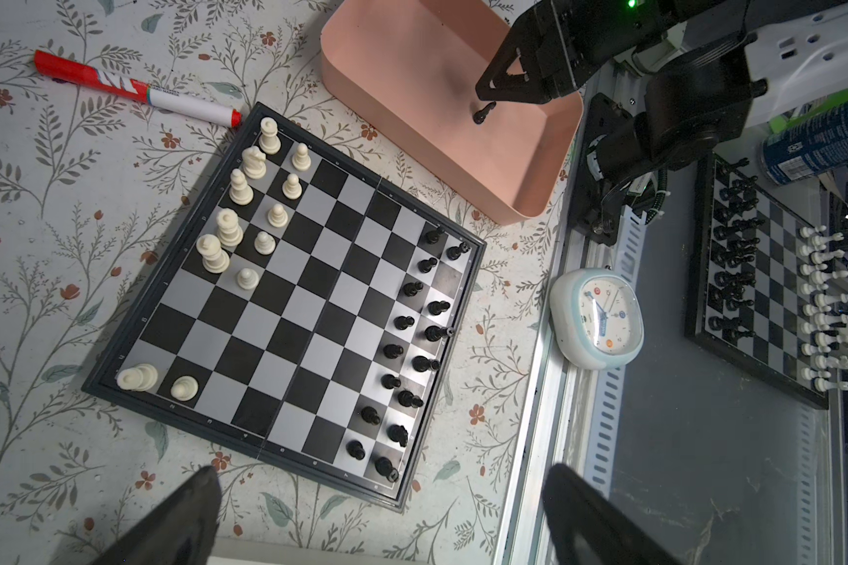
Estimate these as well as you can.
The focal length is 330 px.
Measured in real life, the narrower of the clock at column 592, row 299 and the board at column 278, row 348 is the clock.
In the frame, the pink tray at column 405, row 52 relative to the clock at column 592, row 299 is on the left.
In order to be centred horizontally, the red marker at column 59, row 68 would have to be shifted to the right.
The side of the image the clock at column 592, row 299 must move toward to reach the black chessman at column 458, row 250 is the left.
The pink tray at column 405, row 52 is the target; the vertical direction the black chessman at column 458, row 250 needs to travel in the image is up.
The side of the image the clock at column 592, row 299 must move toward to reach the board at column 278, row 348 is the left.
